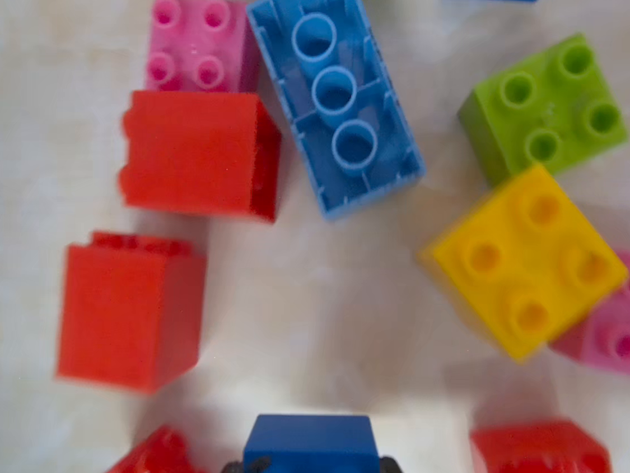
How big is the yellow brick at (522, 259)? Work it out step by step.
True size ~ 3.4 cm
Edge pixels: (478, 206), (576, 322)
Size in pixels = sqrt((576 - 478)**2 + (322 - 206)**2) = 152 px
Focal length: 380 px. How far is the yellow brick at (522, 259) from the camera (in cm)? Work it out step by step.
Depth = focal length * true size / size in pixels = 380 * 3.4 / 152 = 8.5 cm
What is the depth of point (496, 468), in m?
0.106
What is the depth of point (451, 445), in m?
0.130
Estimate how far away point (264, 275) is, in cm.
13.8
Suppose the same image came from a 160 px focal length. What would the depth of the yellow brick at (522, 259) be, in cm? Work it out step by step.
Depth = focal length * true size / size in pixels = 160 * 3.4 / 152 = 3.6 cm
